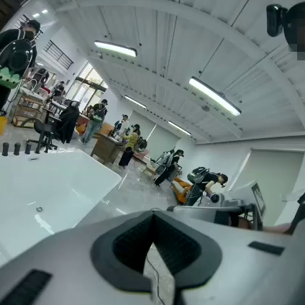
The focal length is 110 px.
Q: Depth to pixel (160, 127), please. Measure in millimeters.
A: Around 4658 mm.
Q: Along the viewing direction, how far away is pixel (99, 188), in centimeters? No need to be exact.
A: Around 118 cm.
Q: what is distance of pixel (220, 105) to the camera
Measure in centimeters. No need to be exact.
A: Around 231 cm.
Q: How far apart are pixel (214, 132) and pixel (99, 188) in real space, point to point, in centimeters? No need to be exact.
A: Around 420 cm.
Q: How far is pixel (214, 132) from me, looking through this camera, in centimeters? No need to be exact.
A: Around 384 cm.
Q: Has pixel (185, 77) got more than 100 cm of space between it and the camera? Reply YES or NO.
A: YES.
